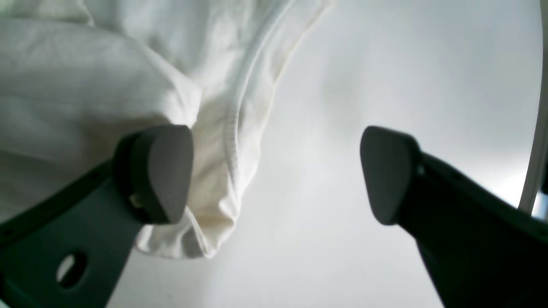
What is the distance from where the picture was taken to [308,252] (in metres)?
0.222

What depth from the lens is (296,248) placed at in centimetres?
21.6

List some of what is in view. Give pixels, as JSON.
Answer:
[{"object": "shirt", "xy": [222, 179]}]
